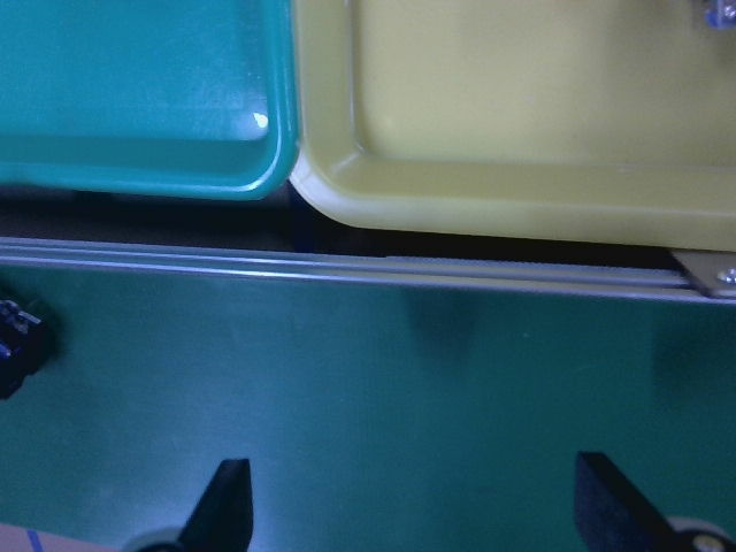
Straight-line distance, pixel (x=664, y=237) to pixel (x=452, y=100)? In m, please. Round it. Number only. 0.09
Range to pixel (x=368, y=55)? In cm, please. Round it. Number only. 22
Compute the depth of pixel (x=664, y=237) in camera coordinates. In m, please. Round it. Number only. 0.19
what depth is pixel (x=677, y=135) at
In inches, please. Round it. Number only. 8
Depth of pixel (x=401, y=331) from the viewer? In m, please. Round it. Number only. 0.18
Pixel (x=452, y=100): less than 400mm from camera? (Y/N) Y.
